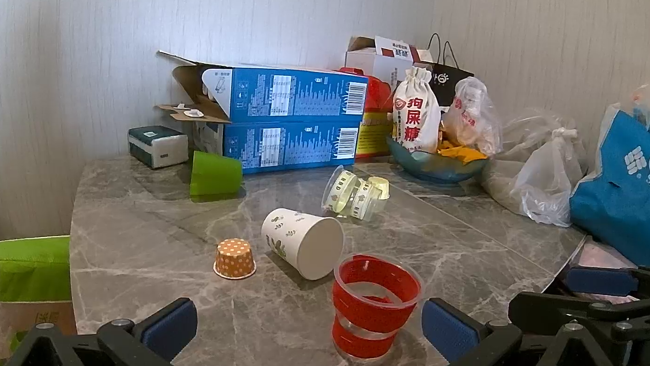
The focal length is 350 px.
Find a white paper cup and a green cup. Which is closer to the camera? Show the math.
White paper cup: at (304, 240), depth ~ 35.2 cm
Green cup: at (215, 174), depth ~ 53.3 cm
Comparison: 35.2 < 53.3
Answer: white paper cup
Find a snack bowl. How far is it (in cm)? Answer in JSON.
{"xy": [437, 163], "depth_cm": 66.4}
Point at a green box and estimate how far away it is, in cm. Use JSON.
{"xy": [19, 269], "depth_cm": 34.9}
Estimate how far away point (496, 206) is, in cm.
64.3
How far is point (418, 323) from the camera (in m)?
0.331
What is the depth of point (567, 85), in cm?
73.3
